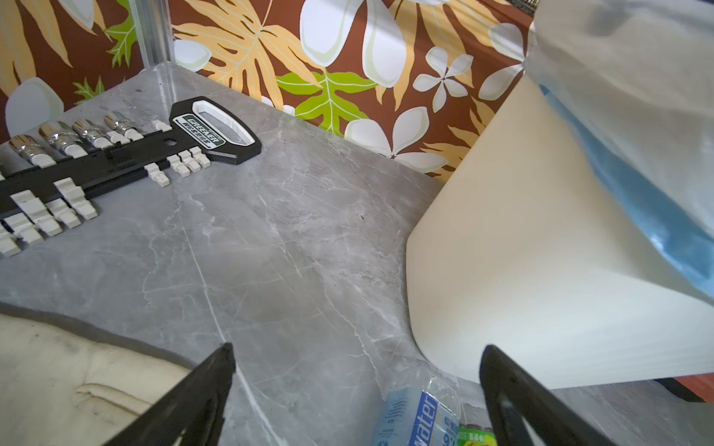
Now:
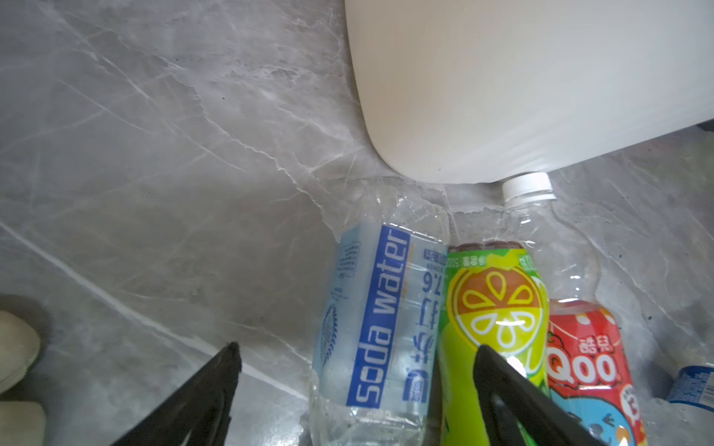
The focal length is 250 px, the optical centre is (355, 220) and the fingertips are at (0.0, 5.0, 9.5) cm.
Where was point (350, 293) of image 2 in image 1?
[399, 432]
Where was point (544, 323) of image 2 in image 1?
out of view
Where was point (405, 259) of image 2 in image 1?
[433, 419]
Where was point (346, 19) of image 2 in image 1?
[405, 257]
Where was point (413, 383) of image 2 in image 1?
out of view
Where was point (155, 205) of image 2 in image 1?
[287, 337]
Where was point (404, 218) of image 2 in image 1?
[434, 391]
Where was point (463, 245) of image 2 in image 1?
[469, 425]
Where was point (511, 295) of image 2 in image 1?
out of view
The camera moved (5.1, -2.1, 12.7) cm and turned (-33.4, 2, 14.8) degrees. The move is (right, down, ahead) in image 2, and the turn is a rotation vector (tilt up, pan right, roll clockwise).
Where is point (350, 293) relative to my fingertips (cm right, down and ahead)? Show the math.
Match in image 1: (399, 432)
Lens distortion: small
With the camera's turn undone = (399, 432) rotated by (33.4, -2, -14.8) degrees = (405, 239)
Shift in x = 405 - 350 = 55 px
Pixels from centre = 405 - 355 = 50 px
Depth = (focal length * move right - pixels from centre * move ahead) / shift = (250 * 5.1 - 50 * 12.7) / 55 = (1275 - 635) / 55 = 640 / 55 = 11.6 cm
Right of the camera: about -0.2 cm
Down from the camera: about 3.2 cm
From the fingertips = (right, down, depth) - fingertips = (-0.2, 3.2, 11.6) - (0.0, 5.0, 9.5) = (-0.2, -1.8, 2.1) cm
Is that point where the fingertips would close? no
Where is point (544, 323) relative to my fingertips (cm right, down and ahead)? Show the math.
Match in image 1: out of view, so can't triangulate
Estimated depth: about 12.3 cm
Right of the camera: about 9.3 cm
Down from the camera: about 4.7 cm
From the fingertips = (right, down, depth) - fingertips = (9.3, 4.7, 12.3) - (0.0, 5.0, 9.5) = (9.3, -0.3, 2.8) cm
Is that point where the fingertips would close? no
